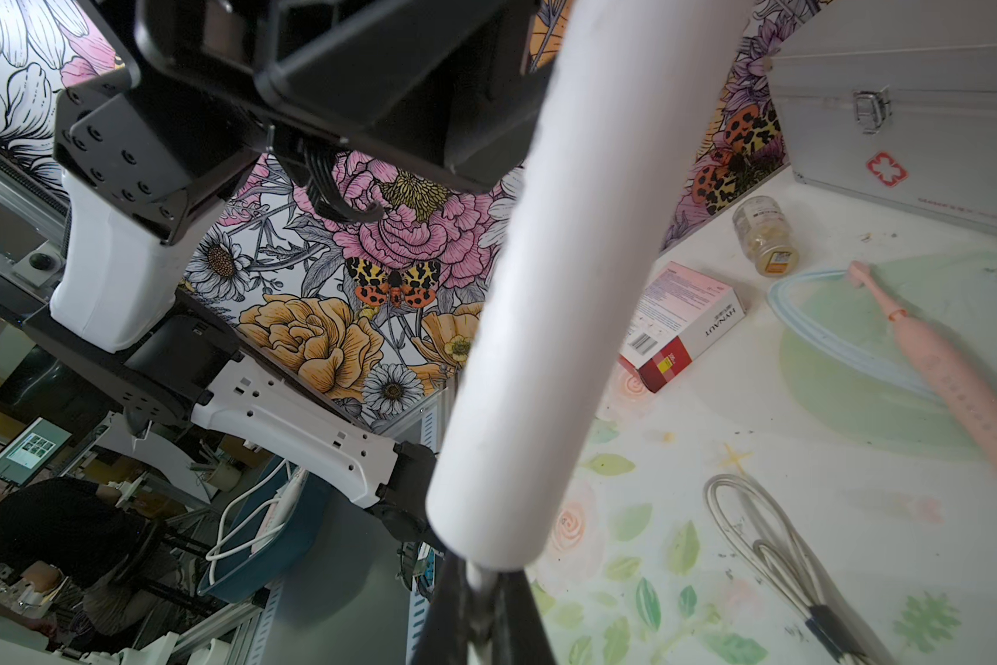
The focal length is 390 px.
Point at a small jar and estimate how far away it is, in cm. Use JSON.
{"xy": [764, 236], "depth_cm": 43.0}
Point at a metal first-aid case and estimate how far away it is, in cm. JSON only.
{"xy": [914, 102], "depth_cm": 32.3}
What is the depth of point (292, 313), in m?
0.66
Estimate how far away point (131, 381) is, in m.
0.32
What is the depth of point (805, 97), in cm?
41.0
